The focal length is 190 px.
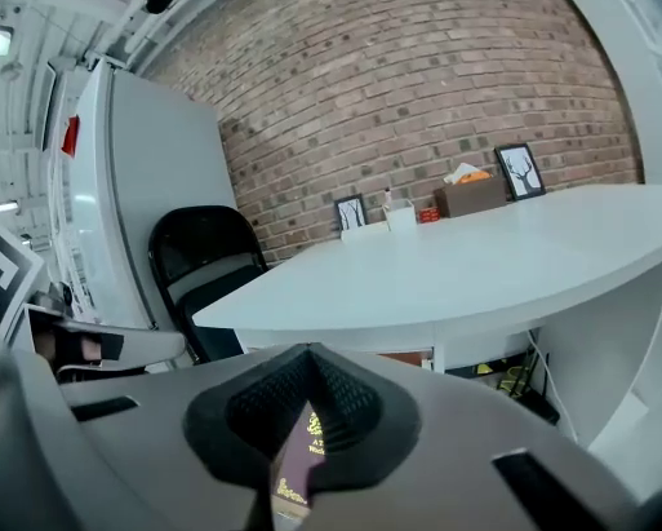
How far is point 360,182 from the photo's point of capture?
69.5 cm

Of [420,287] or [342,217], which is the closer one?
[420,287]

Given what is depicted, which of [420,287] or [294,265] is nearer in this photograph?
[420,287]

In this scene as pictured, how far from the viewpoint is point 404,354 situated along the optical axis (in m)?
0.226

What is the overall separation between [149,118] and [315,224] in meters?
0.726

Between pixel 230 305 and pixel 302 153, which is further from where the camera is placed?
pixel 302 153

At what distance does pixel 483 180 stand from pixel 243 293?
2.346 feet

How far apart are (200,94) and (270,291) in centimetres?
122.6

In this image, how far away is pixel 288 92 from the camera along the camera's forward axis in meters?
0.633

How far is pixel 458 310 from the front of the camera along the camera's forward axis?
0.496ft

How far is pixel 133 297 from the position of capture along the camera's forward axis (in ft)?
1.121

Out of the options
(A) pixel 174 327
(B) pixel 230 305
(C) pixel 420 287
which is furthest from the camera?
(A) pixel 174 327

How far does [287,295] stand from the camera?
0.280m

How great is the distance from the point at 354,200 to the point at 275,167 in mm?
372

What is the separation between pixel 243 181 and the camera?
806mm

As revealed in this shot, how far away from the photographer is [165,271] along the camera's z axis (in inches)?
15.74

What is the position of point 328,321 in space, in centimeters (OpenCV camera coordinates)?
(-0.2, 5.4, 18.7)

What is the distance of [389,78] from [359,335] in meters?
0.858

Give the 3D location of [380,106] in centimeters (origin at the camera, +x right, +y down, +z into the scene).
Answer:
(19.6, -58.0, 58.6)

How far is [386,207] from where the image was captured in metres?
0.648

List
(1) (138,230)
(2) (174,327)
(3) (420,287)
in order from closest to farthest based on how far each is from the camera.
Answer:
(3) (420,287) → (1) (138,230) → (2) (174,327)

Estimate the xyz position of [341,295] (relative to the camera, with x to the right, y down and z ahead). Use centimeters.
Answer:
(1.3, 3.6, 23.7)

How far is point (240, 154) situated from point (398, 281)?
2.976 feet
